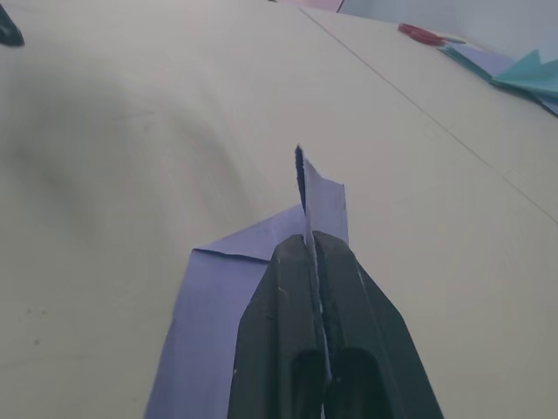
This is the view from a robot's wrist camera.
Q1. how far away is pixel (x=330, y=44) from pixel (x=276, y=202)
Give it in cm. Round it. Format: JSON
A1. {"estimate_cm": 36}

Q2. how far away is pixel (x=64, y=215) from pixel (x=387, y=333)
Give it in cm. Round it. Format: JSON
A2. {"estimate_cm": 15}

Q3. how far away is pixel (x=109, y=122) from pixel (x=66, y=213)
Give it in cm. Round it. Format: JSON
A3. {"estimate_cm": 8}

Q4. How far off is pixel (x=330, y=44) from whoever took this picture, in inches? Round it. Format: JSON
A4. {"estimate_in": 18}

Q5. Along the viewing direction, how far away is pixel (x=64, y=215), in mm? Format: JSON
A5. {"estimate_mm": 153}

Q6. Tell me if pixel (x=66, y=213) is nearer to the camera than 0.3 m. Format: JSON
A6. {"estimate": true}

